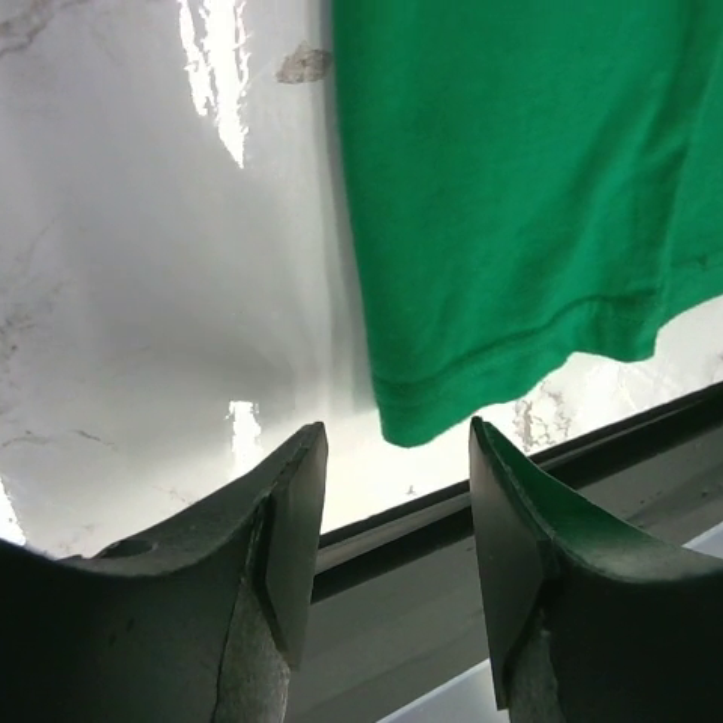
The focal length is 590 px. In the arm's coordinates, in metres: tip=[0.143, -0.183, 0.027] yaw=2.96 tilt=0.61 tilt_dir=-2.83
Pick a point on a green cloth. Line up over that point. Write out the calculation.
Green cloth: at (570, 172)
Where the gripper would land: (367, 409)
Error right in the picture ~ 0.064 m
Error up in the picture ~ 0.054 m
Picture right, in the arm's axes = (cos(yaw), sin(yaw)) = (cos(2.96), sin(2.96)) = (-0.984, 0.181)
Picture up, in the arm's axes = (-sin(yaw), cos(yaw)) = (-0.181, -0.984)
Move = error right * picture right + error up * picture up = 0.064 * (-0.984, 0.181) + 0.054 * (-0.181, -0.984) = (-0.073, -0.042) m
Target = tip + move = (0.143, -0.183) + (-0.073, -0.042) = (0.070, -0.225) m
Distance to move = sqrt((-0.073)**2 + (-0.042)**2) = 0.084 m
Already lined up (within 0.02 m)? 0.084 >= 0.02, so no
